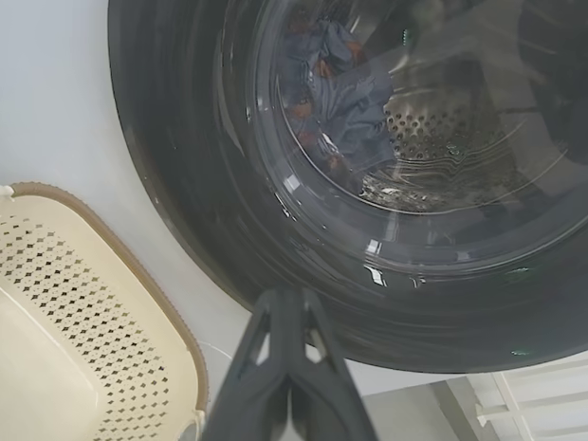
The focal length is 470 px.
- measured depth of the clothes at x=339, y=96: 431 millimetres.
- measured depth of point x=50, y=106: 402 millimetres.
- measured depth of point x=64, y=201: 422 millimetres.
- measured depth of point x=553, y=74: 342 millimetres.
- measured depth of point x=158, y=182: 376 millimetres.
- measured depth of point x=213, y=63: 329 millimetres.
